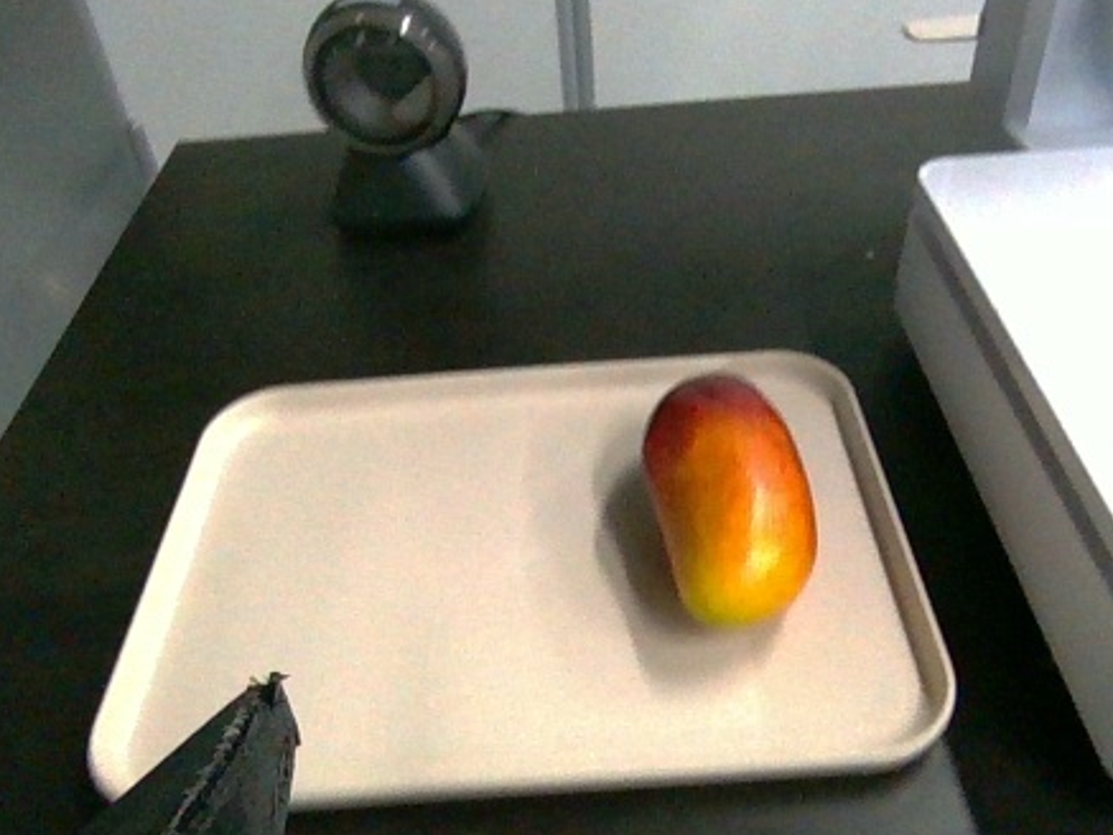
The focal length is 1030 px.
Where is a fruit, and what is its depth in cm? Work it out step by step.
Pixel: (727, 479)
Edge pixels: (657, 518), (806, 476)
Apparent size = sqrt((806 - 657)^2 + (518 - 476)^2) = 155 px
True size ≈ 5.7 cm
Depth = focal length * true size / apparent size = 1030 * 5.7 / 155 = 37.9 cm
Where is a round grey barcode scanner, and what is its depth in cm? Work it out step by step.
Pixel: (383, 59)
Edge pixels: (327, 121), (463, 97)
Apparent size = sqrt((463 - 327)^2 + (121 - 97)^2) = 138 px
True size ≈ 8.0 cm
Depth = focal length * true size / apparent size = 1030 * 8.0 / 138 = 59.7 cm
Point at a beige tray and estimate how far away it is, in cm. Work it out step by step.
Pixel: (434, 548)
Edge pixels: (141, 604), (909, 555)
Apparent size = sqrt((909 - 141)^2 + (604 - 555)^2) = 770 px
True size ≈ 30.2 cm
Depth = focal length * true size / apparent size = 1030 * 30.2 / 770 = 40.4 cm
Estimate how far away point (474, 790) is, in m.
0.34
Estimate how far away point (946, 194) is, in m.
0.45
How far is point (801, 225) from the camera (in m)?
0.61
